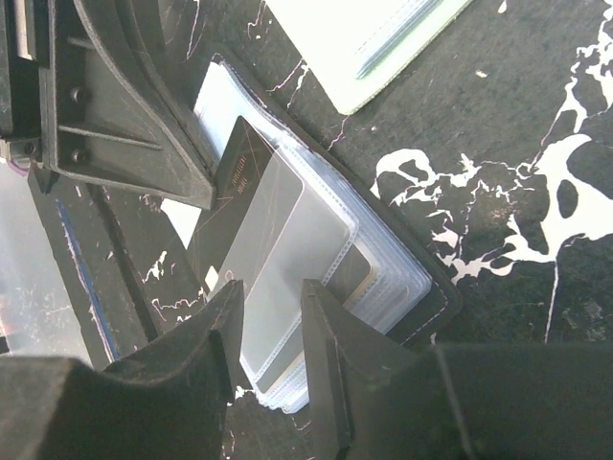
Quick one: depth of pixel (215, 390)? about 8.0 centimetres
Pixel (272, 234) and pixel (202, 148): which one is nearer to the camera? pixel (272, 234)
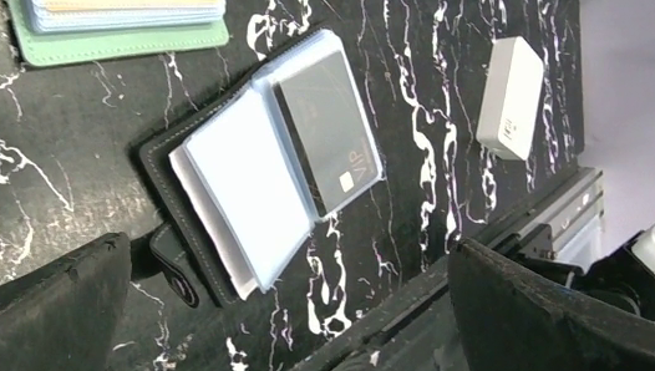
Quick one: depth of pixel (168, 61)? about 25.9 centimetres
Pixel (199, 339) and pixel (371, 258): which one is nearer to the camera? pixel (199, 339)
